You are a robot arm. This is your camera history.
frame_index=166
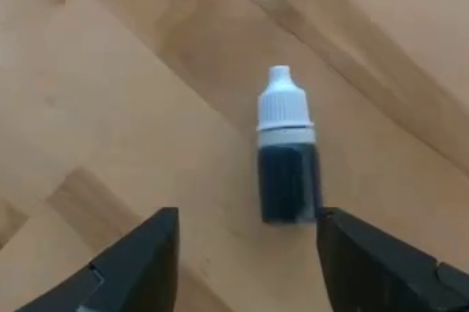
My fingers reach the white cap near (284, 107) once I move ten millimetres right, twenty-two millimetres up and thirty-seven millimetres forward.
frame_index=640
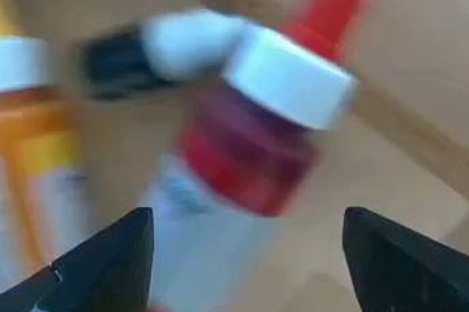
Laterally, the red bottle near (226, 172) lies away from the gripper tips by eight millimetres left.
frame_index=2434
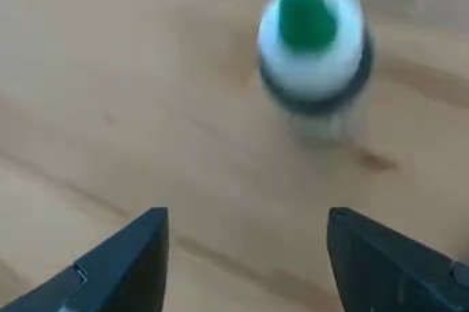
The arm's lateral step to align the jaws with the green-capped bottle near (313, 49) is fourteen millimetres right.
